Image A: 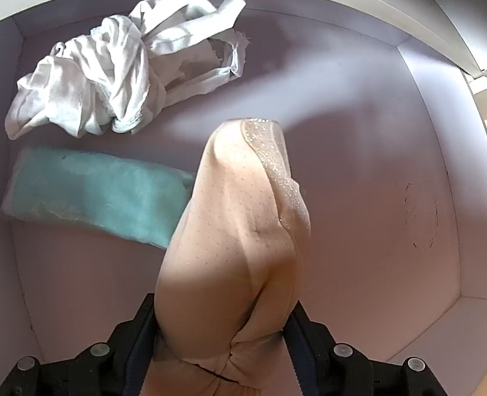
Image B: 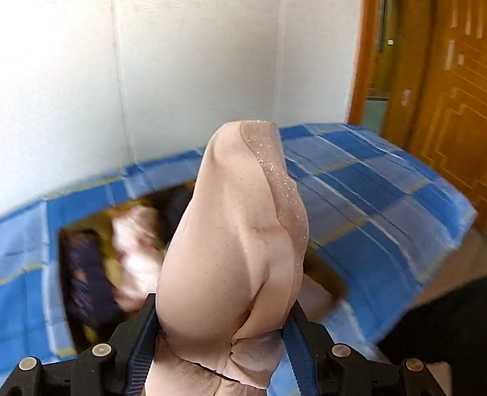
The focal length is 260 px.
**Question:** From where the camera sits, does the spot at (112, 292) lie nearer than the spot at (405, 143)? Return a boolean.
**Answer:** true

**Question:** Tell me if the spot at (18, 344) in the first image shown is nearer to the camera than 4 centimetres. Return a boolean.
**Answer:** false

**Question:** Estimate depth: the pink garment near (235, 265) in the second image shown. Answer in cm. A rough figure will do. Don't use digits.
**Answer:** nine centimetres

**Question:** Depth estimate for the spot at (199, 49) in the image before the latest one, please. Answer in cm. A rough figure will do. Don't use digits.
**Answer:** fourteen centimetres

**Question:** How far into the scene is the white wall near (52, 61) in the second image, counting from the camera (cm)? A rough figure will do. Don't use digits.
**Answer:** thirty-four centimetres

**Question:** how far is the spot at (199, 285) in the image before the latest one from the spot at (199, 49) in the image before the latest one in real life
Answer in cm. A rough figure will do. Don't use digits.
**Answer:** thirteen centimetres

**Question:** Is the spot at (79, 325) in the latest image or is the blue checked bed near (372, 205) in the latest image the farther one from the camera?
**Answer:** the blue checked bed near (372, 205) in the latest image

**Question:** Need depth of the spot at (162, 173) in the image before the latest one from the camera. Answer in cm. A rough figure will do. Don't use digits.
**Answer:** fourteen centimetres

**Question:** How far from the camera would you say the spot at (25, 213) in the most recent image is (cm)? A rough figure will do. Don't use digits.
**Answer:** thirty-six centimetres

